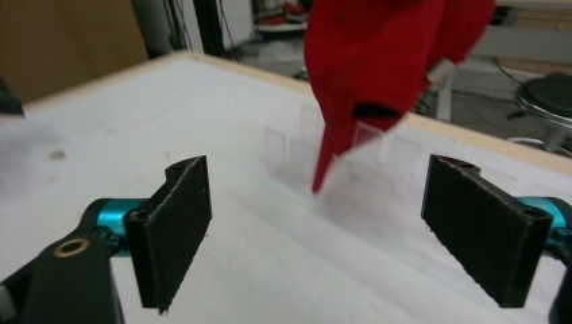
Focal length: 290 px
Input: distance the surface at (505, 161) and the surface at (452, 172)
Answer in a sentence.
Output: They're about 13.9 inches apart.
Input: Going by depth from the camera, is the surface at (279, 78) the nearer one relative to the surface at (497, 111)?
Output: yes
Input: Which of the surface at (467, 220) and the surface at (505, 161) is at the greater distance from the camera? Answer in a sentence.
Output: That's the surface at (505, 161).
Input: I'm wondering how far the surface at (497, 111) is from the surface at (467, 220). Tell me briefly.
Output: 80.5 inches
Input: At what distance from the camera does the surface at (306, 299) appear? Tell me briefly.
Output: Roughly 9.2 inches.
